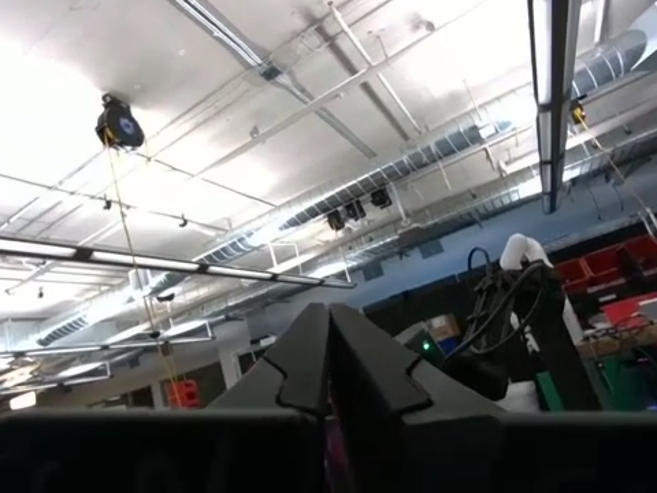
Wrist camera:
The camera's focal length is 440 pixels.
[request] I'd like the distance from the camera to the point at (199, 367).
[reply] 4859 mm
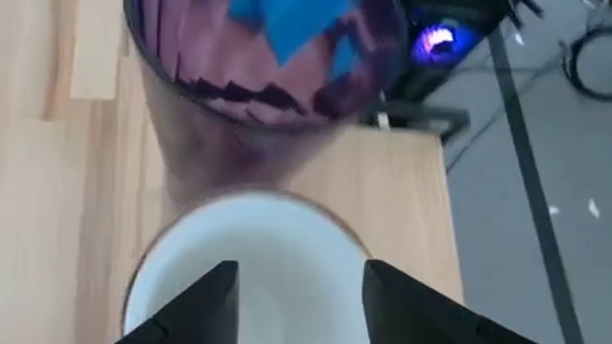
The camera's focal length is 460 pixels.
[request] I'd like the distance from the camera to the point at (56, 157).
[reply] 401 mm
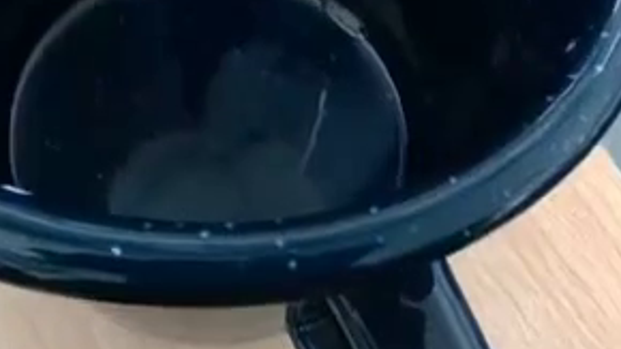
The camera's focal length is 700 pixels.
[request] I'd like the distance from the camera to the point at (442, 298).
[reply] 86 mm
